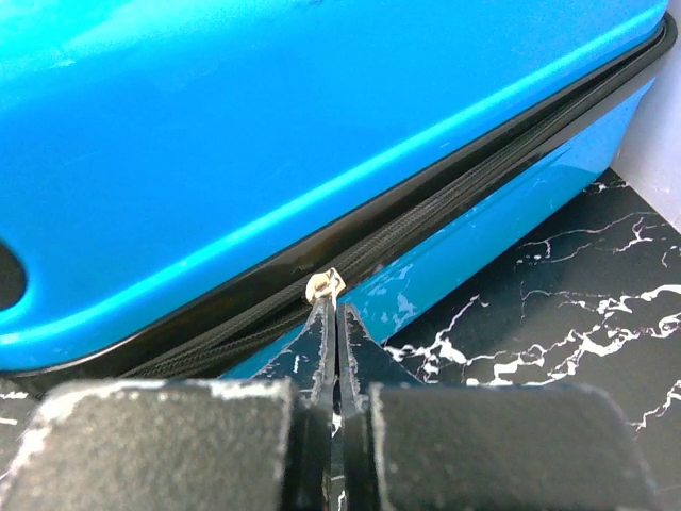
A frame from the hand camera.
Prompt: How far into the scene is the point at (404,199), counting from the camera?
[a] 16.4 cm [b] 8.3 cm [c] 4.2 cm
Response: [a]

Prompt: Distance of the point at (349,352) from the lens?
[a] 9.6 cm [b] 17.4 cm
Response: [a]

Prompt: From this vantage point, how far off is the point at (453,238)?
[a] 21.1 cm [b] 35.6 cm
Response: [a]

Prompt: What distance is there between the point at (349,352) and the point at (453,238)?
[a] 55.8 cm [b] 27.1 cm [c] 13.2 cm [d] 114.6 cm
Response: [c]

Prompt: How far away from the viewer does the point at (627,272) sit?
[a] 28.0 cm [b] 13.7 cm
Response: [a]

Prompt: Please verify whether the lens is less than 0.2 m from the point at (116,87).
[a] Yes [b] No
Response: [a]

